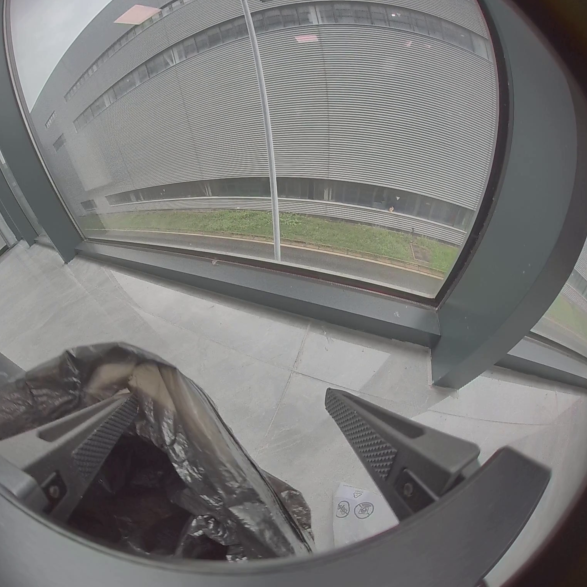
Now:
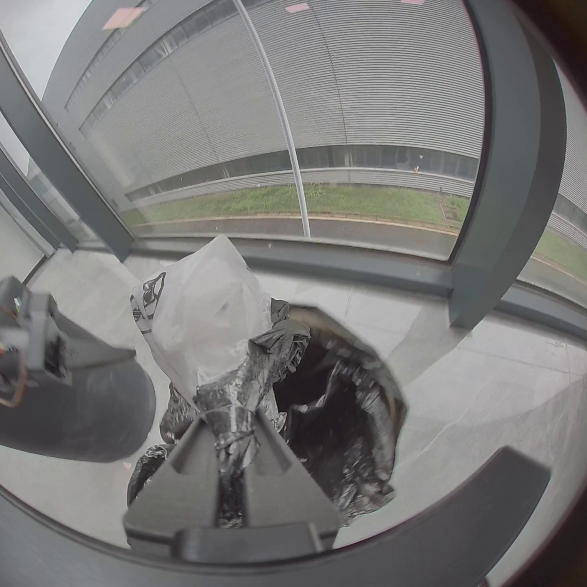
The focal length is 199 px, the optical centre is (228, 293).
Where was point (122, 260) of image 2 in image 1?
[66, 261]
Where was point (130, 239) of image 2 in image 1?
[80, 240]
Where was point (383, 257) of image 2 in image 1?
[353, 289]
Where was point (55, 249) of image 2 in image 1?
[17, 239]
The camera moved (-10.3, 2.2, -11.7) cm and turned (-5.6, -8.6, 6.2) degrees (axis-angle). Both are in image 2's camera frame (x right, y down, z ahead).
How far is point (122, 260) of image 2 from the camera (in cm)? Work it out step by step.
Same point in image 1: (66, 261)
Lens distortion: too large to triangulate
Estimated depth ~ 106.4 cm
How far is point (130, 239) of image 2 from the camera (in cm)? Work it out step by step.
Same point in image 1: (80, 240)
Lens distortion: too large to triangulate
Estimated depth ~ 104.7 cm
